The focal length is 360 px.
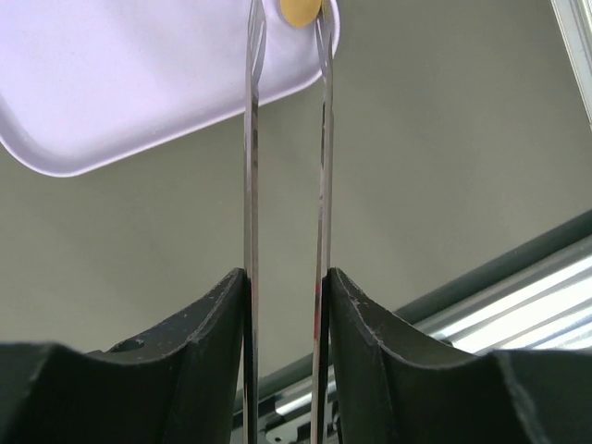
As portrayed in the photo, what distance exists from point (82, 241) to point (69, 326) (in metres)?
0.086

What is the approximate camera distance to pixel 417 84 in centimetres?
22.8

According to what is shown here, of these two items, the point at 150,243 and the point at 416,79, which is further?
the point at 150,243

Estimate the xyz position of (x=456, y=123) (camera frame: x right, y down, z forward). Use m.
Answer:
(0.106, -0.067, 0.239)

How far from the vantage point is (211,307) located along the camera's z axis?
3.85 inches

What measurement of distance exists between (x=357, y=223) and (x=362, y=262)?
1.33 inches

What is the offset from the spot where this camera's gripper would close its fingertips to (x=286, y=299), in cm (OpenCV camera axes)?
(-0.4, 4.0, 14.7)

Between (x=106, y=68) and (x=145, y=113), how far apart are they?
0.108 feet

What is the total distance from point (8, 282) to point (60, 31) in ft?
0.648

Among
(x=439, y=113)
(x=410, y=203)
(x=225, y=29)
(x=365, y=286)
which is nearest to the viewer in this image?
(x=225, y=29)

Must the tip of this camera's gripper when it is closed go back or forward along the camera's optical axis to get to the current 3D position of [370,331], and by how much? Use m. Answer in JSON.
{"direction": "back", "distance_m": 0.066}

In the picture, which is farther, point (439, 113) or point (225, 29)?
point (439, 113)

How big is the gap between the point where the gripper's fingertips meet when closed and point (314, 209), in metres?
0.119

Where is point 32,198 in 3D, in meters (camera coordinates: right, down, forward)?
(-0.188, -0.019, 0.255)

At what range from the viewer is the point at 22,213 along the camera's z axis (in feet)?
0.853

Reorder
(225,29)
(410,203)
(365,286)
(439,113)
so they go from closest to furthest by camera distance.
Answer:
(225,29), (439,113), (410,203), (365,286)

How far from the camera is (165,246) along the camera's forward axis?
27.3 cm

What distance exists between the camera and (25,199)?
256mm

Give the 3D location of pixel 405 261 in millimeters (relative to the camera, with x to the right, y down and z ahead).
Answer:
(85, 28, 282)

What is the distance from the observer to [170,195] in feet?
0.841

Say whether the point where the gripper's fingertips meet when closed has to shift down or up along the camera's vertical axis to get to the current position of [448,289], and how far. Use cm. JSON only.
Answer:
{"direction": "down", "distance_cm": 3.3}

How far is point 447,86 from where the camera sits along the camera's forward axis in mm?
229

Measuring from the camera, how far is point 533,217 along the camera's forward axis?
266 mm

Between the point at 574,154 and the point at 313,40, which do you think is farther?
the point at 574,154

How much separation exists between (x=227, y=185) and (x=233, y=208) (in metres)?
0.018

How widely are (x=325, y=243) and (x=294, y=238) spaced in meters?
0.024

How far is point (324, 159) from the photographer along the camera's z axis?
245 millimetres
